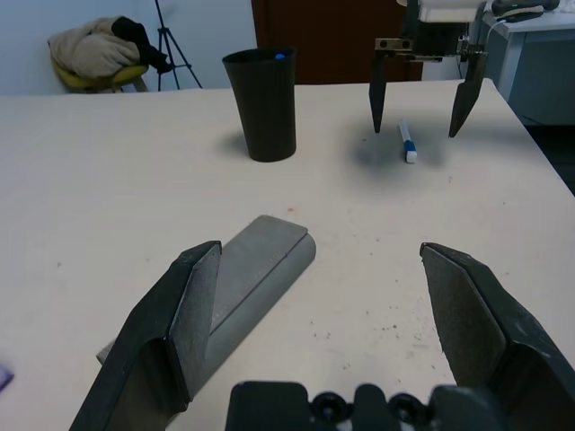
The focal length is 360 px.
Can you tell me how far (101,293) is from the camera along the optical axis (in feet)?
0.887

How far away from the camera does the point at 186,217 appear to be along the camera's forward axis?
34.3 cm

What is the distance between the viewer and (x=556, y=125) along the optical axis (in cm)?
186.8

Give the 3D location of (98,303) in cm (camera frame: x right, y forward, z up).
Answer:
(-14.1, 26.2, -6.6)

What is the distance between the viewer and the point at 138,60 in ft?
4.948

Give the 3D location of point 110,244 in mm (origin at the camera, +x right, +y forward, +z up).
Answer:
(-161, 321, -27)

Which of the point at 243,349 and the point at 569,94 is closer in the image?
the point at 243,349

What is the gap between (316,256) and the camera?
10.90 inches

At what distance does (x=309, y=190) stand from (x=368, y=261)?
0.116 m

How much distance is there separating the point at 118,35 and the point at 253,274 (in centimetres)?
159.0

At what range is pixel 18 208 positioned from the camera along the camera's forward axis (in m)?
0.398

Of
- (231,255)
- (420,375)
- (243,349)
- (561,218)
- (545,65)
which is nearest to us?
(420,375)

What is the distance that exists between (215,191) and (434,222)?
0.219 metres

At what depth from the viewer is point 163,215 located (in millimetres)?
352

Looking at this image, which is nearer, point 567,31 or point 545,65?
point 567,31

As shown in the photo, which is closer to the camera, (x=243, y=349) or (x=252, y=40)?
(x=243, y=349)

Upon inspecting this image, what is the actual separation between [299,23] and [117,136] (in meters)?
1.440

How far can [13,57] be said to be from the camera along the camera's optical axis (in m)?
1.385

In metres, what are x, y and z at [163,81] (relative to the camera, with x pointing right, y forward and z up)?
(-0.815, 2.328, 0.888)

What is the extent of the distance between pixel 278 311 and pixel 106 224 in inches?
8.50

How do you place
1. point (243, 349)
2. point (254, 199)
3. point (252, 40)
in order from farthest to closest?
point (252, 40)
point (254, 199)
point (243, 349)

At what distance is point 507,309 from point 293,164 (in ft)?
1.123

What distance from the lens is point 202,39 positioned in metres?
2.143
